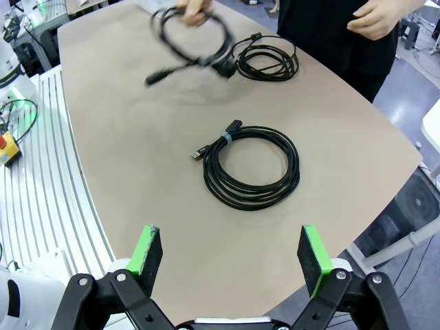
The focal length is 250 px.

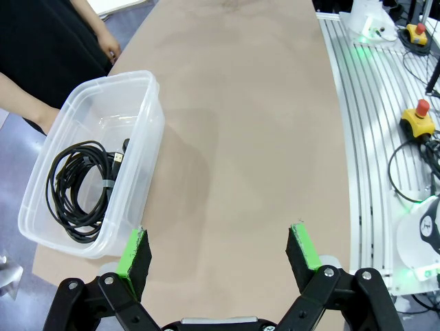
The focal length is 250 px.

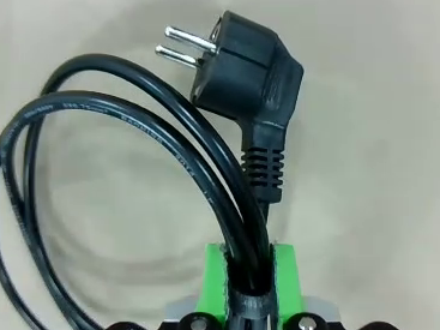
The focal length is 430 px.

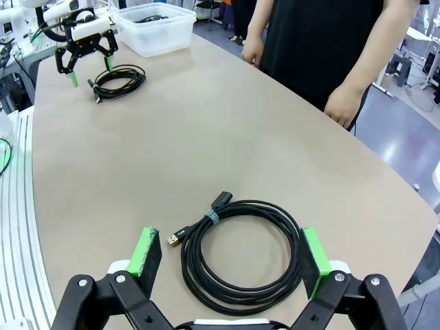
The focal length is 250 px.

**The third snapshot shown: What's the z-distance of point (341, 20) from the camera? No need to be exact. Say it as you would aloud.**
one hundred eighty-one millimetres

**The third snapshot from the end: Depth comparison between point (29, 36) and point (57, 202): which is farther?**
point (29, 36)

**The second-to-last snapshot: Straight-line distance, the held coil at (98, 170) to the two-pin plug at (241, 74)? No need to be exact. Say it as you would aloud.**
one hundred twelve millimetres

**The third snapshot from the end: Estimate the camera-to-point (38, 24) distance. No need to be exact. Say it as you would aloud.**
four hundred sixty-one millimetres

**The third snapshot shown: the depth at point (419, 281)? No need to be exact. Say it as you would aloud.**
two hundred seventeen millimetres

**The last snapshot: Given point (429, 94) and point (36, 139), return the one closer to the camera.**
point (36, 139)

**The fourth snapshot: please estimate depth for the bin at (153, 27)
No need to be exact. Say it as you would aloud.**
six hundred six millimetres

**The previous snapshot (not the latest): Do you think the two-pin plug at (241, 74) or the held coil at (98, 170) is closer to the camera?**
the two-pin plug

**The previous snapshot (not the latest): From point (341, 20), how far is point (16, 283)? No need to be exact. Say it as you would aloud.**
two hundred forty-nine millimetres

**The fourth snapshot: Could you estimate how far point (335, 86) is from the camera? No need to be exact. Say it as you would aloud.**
six hundred twenty-six millimetres

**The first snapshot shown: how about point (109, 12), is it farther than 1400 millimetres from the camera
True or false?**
false

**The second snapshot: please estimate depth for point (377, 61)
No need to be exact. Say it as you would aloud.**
six hundred ninety-two millimetres

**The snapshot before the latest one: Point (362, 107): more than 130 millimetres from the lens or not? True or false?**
true

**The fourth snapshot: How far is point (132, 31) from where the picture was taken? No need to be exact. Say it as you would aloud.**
six hundred six millimetres

